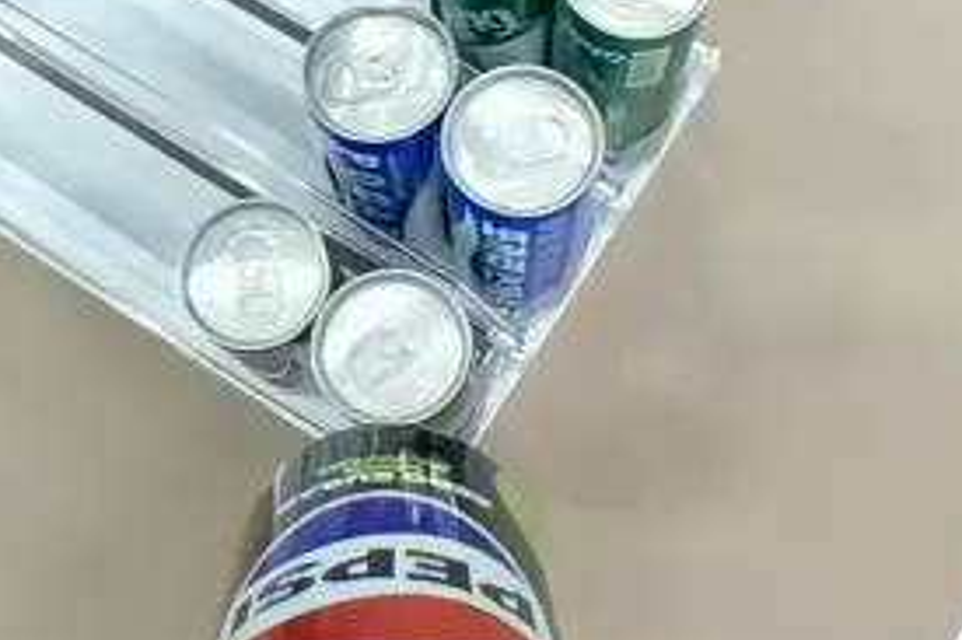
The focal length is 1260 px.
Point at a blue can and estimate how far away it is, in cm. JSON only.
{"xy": [519, 145], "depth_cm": 39.6}
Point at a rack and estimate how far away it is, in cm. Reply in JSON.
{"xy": [78, 47], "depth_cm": 56.7}
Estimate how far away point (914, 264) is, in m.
0.518
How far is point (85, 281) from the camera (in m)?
0.545
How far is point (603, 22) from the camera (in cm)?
40.1
